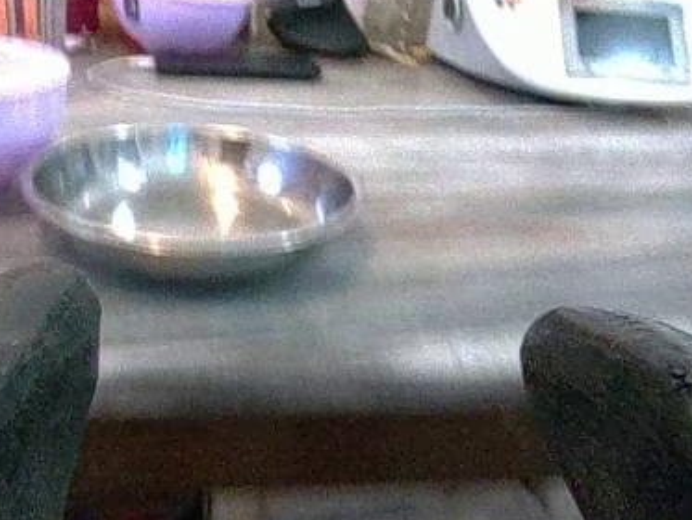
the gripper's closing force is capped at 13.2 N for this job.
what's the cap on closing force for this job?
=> the closing force is capped at 13.2 N.
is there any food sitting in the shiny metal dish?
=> no, the metal dish looks empty.
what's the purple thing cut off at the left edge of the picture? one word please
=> bowl
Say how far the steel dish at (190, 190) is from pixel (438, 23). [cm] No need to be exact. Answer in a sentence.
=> The segment joining the steel dish at (190, 190) and pixel (438, 23) has a length of 50 cm.
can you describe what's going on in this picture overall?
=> a gripper with two dark fingers is facing a grey countertop with a shiny round metal dish on the left. further back there's some clutter, including purple containers and a white device with a screen. the image is grainy and a bit blurry.
